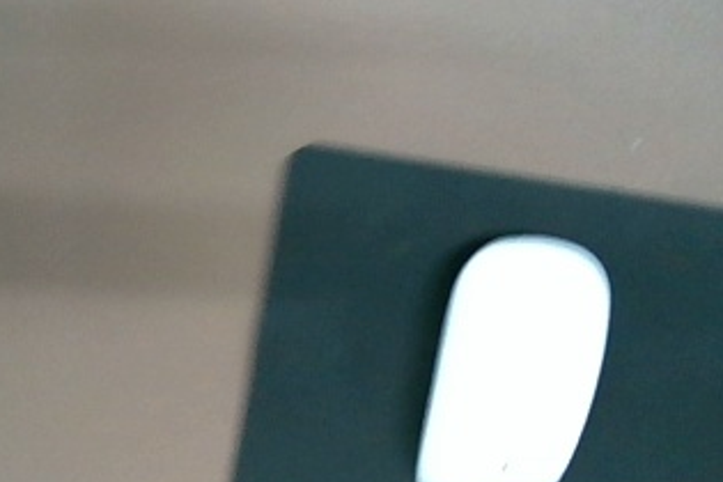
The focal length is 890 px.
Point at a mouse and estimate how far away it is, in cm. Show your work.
Pixel: (510, 368)
Endpoints: (437, 359), (594, 391)
Apparent size = √((594 - 437)² + (391 - 359)²) = 160 px
Physical size ≈ 6.0 cm
Distance from the camera = focal length · physical size / apparent size = 890 · 6.0 / 160 = 33.4 cm
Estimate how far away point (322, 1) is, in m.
0.296
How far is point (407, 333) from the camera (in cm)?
34.0
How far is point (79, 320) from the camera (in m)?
0.339
